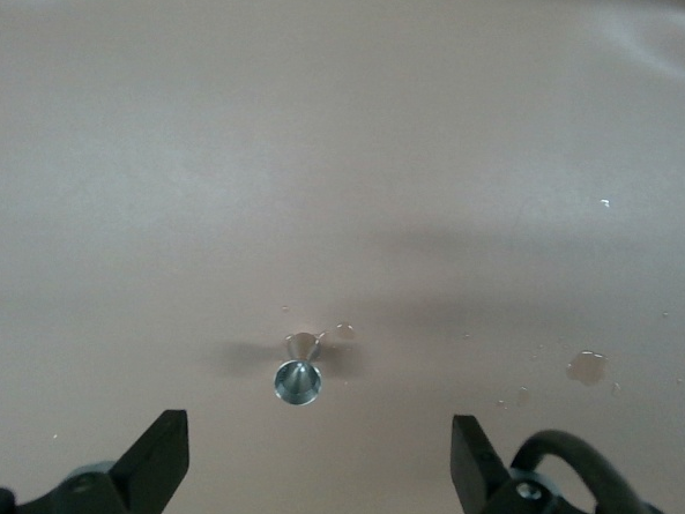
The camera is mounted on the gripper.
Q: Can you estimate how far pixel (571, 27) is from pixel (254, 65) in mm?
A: 381 mm
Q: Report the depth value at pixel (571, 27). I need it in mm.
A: 535 mm
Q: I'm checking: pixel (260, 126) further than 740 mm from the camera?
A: nope
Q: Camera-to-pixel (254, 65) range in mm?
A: 527 mm
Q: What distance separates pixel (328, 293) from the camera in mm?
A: 560 mm
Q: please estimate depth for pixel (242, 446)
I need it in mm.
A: 577 mm
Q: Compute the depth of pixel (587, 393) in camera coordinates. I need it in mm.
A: 588 mm
